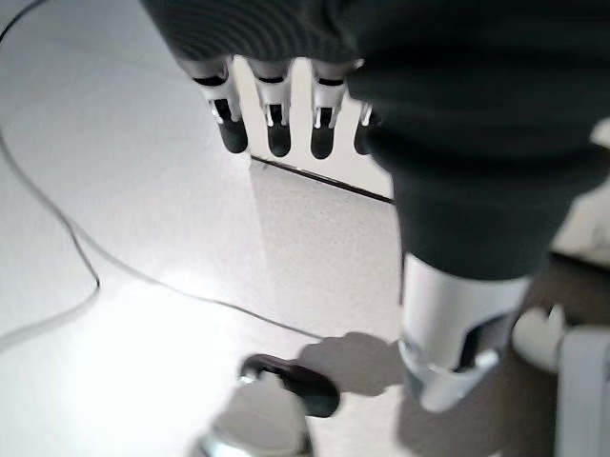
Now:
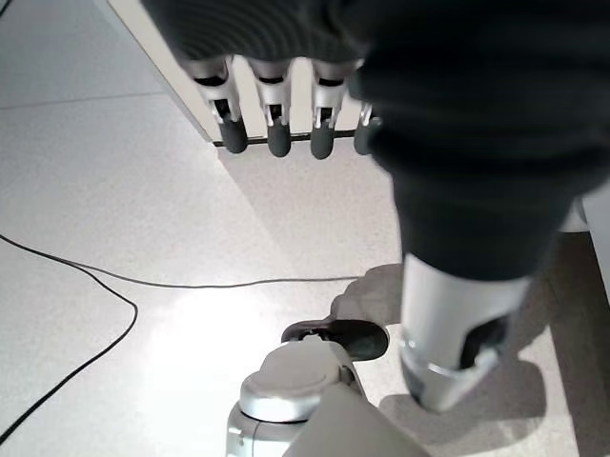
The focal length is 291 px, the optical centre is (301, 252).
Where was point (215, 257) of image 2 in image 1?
[209, 258]
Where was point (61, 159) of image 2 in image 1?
[108, 113]
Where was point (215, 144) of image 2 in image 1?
[251, 156]
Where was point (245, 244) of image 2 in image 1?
[241, 257]
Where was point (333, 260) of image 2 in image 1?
[314, 304]
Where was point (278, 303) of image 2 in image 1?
[248, 324]
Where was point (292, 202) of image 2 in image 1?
[299, 236]
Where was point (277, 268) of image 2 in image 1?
[261, 291]
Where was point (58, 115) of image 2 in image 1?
[122, 74]
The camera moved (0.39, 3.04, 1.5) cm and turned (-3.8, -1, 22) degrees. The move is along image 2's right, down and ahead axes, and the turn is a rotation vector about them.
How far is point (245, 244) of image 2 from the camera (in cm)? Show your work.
In image 1: (241, 257)
Lens distortion: small
With the camera's turn undone = (241, 257) rotated by (3.8, 1, -22) degrees = (249, 259)
Parallax in y = 259 - 244 = 15 px
Pixels from centre = 259 - 252 = 7 px
Depth = (focal length · move down - pixels from centre · move ahead) / parallax = (291 · 3.04 - 7 · 1.5) / 15 = (884.64 - 10.5) / 15 = 874.14 / 15 = 58.3 cm
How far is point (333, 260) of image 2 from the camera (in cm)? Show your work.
In image 1: (314, 304)
Lens distortion: small
With the camera's turn undone = (314, 304) rotated by (3.8, 1, -22) degrees = (334, 275)
Parallax in y = 275 - 260 = 15 px
Pixels from centre = 275 - 252 = 23 px
Depth = (focal length · move down - pixels from centre · move ahead) / parallax = (291 · 3.04 - 23 · 1.5) / 15 = (884.64 - 34.5) / 15 = 850.14 / 15 = 56.7 cm
